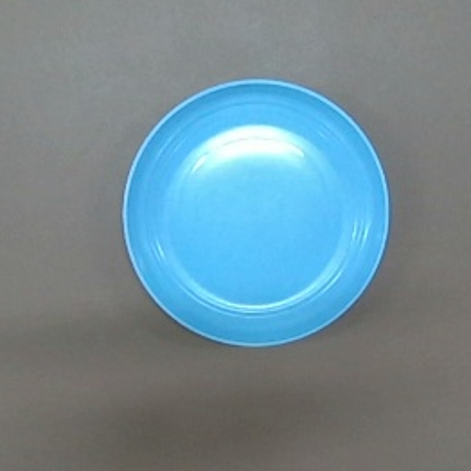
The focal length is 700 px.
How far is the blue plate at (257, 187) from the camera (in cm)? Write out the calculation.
True size: about 19.7 cm
Edge pixels: (256, 79), (256, 346)
Size in the image = 346 - 79 = 267 px
Depth = focal length * true size / size in the image = 700 * 19.7 / 267 = 51.6 cm
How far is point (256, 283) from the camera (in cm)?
54.1
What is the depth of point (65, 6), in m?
0.51
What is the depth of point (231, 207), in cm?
53.1
